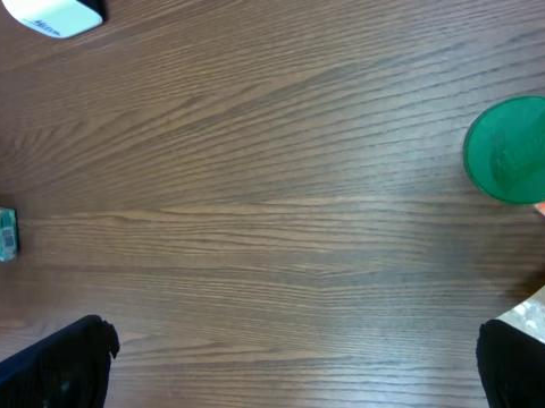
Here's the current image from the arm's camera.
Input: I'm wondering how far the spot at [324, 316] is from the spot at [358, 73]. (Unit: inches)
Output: Roughly 9.4 inches in a straight line.
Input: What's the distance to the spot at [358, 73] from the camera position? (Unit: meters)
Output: Roughly 0.326 meters from the viewpoint.
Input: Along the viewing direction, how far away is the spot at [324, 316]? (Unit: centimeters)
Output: It's roughly 37.4 centimeters from the lens.
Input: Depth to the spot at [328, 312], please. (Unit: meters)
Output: The spot at [328, 312] sits about 0.370 meters away.
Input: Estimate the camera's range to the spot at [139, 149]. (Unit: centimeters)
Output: Roughly 45.4 centimeters.
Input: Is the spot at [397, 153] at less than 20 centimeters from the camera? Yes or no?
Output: no
